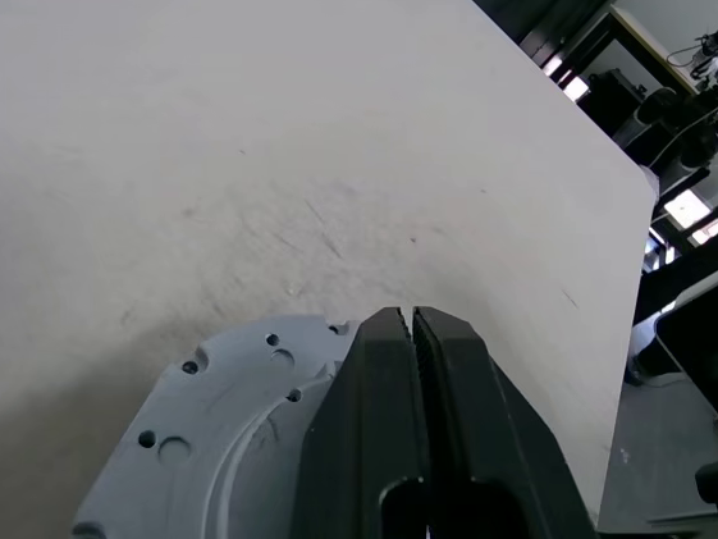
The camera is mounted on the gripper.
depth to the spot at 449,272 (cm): 21.8
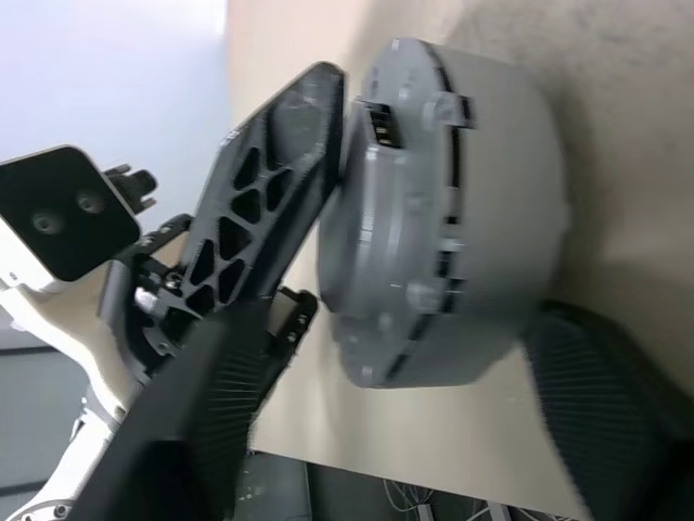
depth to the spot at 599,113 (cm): 8.7
